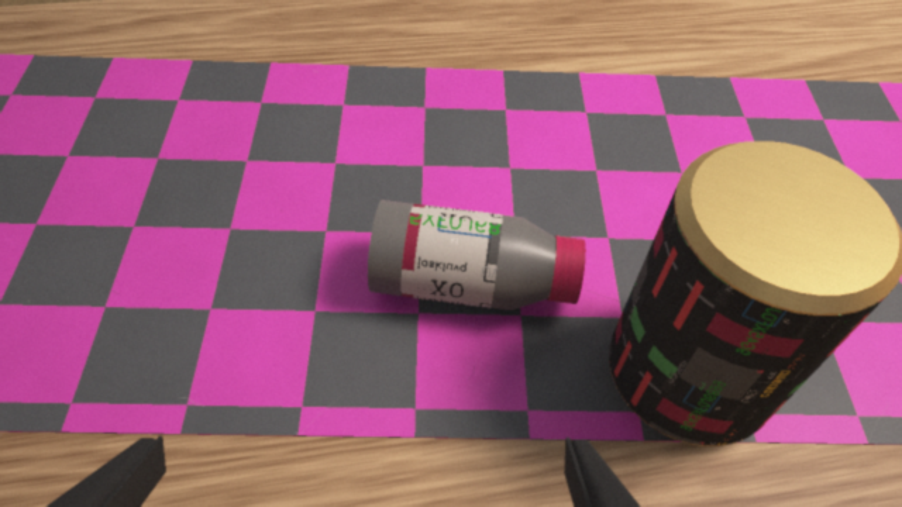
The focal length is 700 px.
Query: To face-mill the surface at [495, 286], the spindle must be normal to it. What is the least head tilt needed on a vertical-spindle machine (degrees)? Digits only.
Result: 69
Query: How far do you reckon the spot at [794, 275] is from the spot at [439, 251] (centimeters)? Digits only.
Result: 14.1
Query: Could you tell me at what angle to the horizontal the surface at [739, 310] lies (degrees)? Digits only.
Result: 90
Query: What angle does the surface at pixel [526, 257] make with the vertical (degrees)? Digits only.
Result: 55
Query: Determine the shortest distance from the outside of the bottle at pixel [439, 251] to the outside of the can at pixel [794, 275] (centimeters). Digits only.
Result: 1.9
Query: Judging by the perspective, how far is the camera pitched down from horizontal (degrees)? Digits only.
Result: 53
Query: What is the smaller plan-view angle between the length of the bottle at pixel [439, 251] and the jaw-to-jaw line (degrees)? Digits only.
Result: 7
